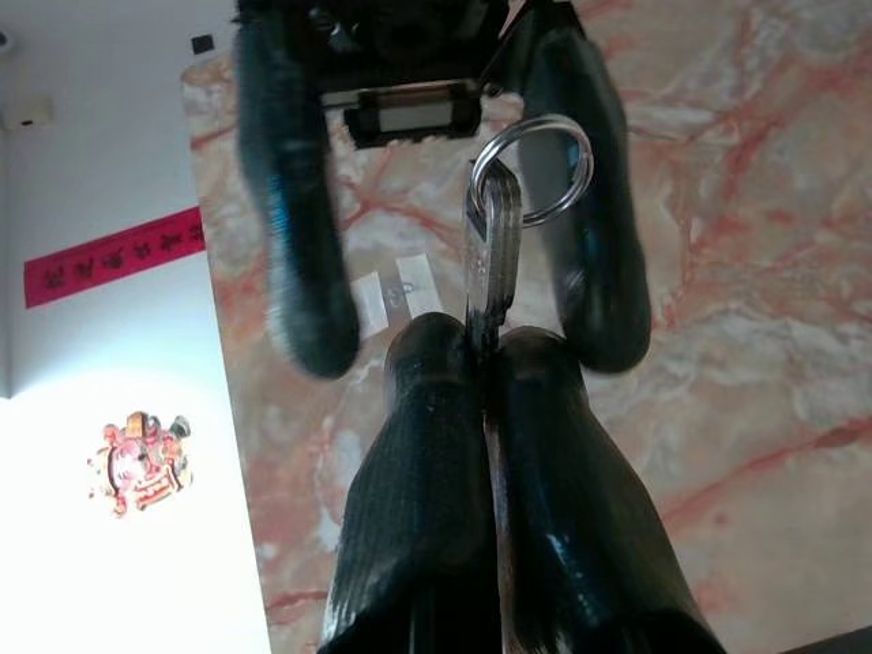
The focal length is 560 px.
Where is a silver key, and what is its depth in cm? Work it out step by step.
Position in the image: (492, 235)
Edge pixels: (493, 162), (493, 352)
Size in pixels = 352 - 162 = 190 px
True size: about 3.1 cm
Depth = focal length * true size / size in pixels = 560 * 3.1 / 190 = 9.1 cm
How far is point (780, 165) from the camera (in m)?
0.576
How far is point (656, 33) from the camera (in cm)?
66.5
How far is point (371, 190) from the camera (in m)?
0.663
